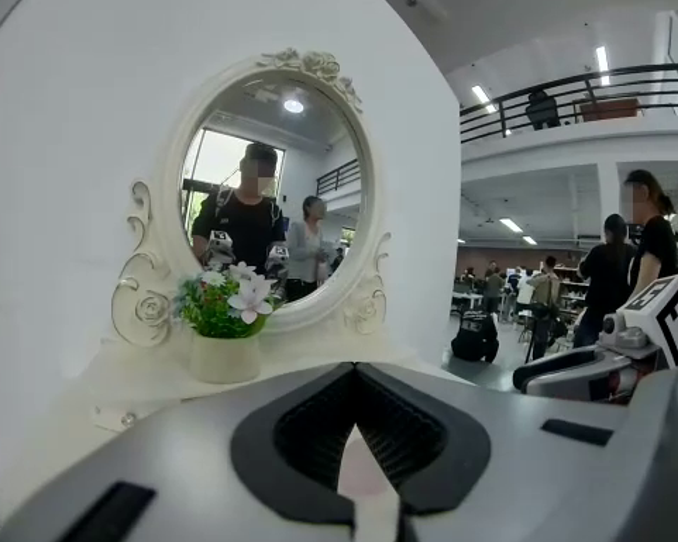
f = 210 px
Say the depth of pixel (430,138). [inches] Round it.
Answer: 28 inches, roughly.
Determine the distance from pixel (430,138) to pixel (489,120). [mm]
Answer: Roughly 3113 millimeters in a straight line.
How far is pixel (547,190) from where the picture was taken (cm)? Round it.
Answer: Its depth is about 217 centimeters.
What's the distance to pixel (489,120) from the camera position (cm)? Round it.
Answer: Pixel (489,120) sits about 235 centimeters away.
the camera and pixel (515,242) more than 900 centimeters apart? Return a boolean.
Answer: false
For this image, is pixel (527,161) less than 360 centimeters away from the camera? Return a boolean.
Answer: true
